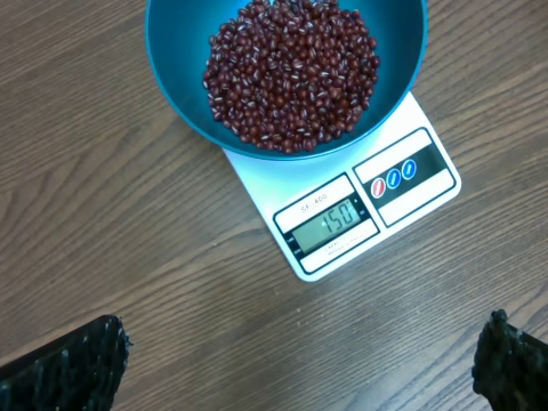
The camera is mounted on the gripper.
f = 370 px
### What is the Euclidean distance between the surface at 129,241 and the surface at 491,284?
Roughly 303 millimetres.

### Quick one: depth of the surface at 319,168?
Roughly 289 millimetres.

### Depth estimate for the surface at 168,313, please.
Roughly 313 millimetres.

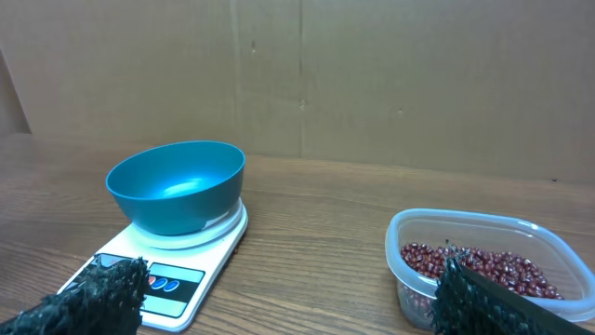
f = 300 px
### What is the Euclidean distance between the surface at 535,300 and the surface at 266,17?
Roughly 563 millimetres.

### Quick one: depth of the surface at 296,27?
Roughly 561 millimetres.

### Depth estimate for the surface at 535,300, please.
Roughly 226 millimetres.

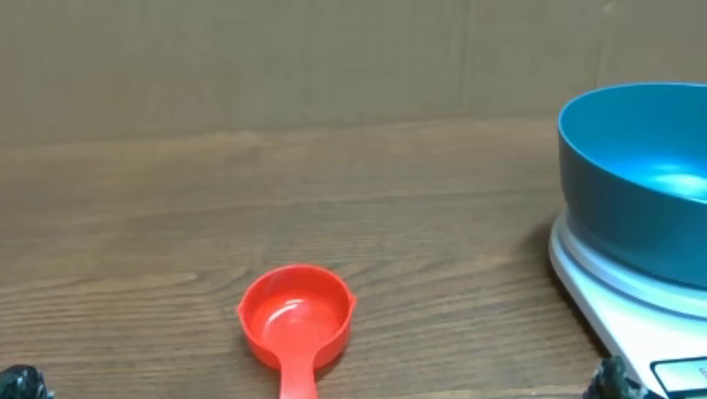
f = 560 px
### What is the Euclidean distance between the surface at 299,142 and the surface at 104,21?
Roughly 229 millimetres.

### Quick one: depth of the surface at 59,242?
Roughly 433 millimetres.

### Depth estimate for the surface at 683,156, please.
Roughly 403 millimetres.

